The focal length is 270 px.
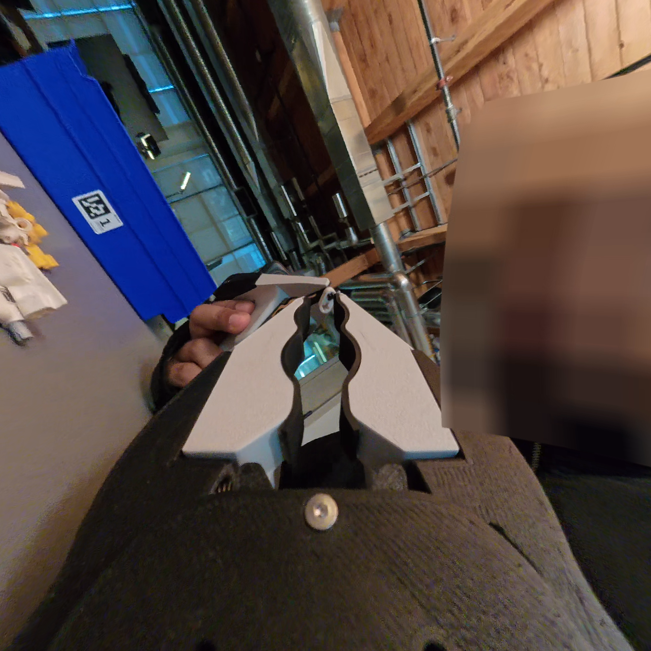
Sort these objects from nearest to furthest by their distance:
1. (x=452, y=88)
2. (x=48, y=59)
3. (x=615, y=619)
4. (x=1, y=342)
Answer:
(x=1, y=342) → (x=615, y=619) → (x=48, y=59) → (x=452, y=88)

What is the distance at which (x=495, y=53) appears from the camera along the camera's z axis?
201.2cm

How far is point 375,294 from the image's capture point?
315.2cm

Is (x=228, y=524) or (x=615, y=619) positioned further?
(x=615, y=619)

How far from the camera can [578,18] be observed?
64.12 inches

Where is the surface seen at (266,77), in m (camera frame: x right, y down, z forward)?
(-0.832, -3.514, 3.864)

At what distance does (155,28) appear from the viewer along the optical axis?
4.788m

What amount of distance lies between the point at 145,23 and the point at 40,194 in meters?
7.446

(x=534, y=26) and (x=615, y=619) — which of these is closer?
(x=615, y=619)

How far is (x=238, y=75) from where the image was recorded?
14.069ft

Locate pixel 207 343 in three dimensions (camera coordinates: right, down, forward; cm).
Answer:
(-9.4, 1.5, 21.7)

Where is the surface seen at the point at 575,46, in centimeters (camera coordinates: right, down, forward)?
(155.0, -172.8, 169.1)

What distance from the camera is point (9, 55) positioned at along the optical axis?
1658 millimetres

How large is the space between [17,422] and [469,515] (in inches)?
5.54

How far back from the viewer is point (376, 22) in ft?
8.460

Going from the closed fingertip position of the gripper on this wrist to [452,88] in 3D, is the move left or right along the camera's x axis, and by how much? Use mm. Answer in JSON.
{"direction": "right", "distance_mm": 1089}

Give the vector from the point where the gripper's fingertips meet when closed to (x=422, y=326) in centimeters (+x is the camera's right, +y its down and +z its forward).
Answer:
(101.7, 2.3, 269.7)

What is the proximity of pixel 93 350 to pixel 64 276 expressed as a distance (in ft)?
0.251

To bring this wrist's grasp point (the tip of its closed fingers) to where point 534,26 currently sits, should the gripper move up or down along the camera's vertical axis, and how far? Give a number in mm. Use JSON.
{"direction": "up", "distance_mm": 1946}

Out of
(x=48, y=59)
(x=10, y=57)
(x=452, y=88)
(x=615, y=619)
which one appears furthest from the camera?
(x=452, y=88)

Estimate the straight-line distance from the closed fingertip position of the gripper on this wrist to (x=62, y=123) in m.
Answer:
0.358

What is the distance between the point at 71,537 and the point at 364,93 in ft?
13.203

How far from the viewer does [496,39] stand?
182.1 centimetres

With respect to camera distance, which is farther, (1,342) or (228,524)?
(1,342)

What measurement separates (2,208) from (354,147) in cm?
293.5

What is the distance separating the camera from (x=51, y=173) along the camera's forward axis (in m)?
0.289

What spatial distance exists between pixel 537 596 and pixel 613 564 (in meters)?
0.211
